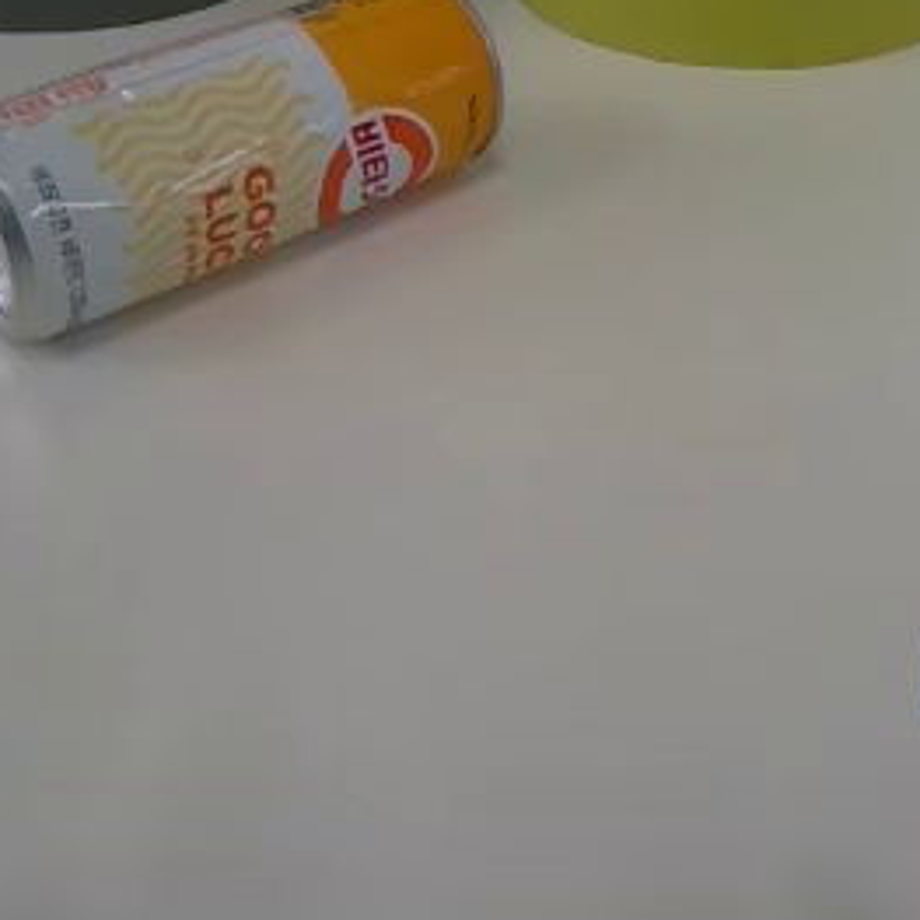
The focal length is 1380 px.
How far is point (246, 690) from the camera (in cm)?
23.1
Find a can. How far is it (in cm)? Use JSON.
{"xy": [131, 180], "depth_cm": 29.6}
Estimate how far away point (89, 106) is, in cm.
29.9
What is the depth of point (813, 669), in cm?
23.1
